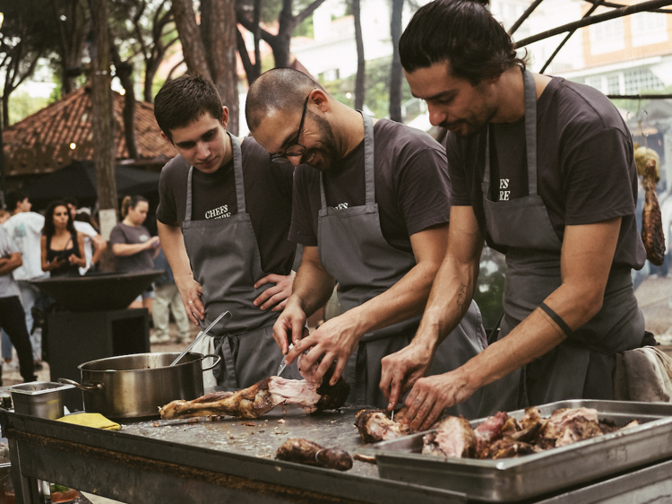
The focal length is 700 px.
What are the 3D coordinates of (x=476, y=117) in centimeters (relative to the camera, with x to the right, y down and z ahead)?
(38, -36, 191)

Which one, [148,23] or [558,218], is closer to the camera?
[558,218]

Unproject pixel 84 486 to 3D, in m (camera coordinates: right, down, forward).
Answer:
(-0.74, 0.69, 2.07)

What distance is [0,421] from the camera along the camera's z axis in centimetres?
241

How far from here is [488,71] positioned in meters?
1.85

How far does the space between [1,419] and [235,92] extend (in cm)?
640

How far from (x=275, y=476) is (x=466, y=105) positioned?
41.8 inches

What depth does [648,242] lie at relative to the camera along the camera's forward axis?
10.3 ft

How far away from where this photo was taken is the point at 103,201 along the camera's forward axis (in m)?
9.53

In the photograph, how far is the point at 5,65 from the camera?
68.8 ft

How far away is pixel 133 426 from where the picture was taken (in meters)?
2.13

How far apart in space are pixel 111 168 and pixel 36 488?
771 cm

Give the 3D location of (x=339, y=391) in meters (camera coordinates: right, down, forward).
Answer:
(0.01, 0.43, 2.17)

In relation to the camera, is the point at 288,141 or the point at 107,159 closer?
the point at 288,141

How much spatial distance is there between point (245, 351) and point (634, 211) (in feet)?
5.62

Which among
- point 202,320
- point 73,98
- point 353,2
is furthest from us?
point 73,98

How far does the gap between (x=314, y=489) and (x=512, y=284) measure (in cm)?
105

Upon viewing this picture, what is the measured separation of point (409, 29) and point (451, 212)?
63 cm

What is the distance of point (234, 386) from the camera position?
2.96 meters

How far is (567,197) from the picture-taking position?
6.10ft

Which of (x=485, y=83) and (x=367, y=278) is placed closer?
(x=485, y=83)

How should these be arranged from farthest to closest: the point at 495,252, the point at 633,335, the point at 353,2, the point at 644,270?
the point at 353,2 → the point at 644,270 → the point at 495,252 → the point at 633,335

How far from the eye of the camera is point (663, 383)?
2.02 metres
